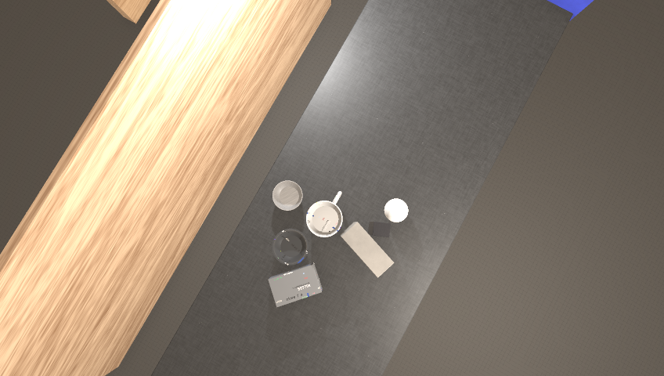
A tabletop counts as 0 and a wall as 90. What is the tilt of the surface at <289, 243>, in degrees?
0

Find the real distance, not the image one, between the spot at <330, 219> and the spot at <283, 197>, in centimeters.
15.1

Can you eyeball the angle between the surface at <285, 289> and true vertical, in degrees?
90

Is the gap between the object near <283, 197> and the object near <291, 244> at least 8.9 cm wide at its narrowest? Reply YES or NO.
NO.

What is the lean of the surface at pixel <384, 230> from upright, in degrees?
90

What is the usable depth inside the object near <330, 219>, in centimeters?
9.5

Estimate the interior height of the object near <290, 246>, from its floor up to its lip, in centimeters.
2.9

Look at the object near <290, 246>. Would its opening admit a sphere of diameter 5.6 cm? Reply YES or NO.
YES.

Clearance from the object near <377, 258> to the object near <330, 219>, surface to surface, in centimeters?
1.3

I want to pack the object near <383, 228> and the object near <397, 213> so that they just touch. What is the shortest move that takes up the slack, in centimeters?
1.4

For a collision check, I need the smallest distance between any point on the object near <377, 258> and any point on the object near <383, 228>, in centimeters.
0.7

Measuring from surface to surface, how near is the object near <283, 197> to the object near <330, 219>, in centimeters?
3.6

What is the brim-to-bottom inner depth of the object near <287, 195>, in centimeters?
3.8

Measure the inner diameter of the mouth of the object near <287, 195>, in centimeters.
8.2

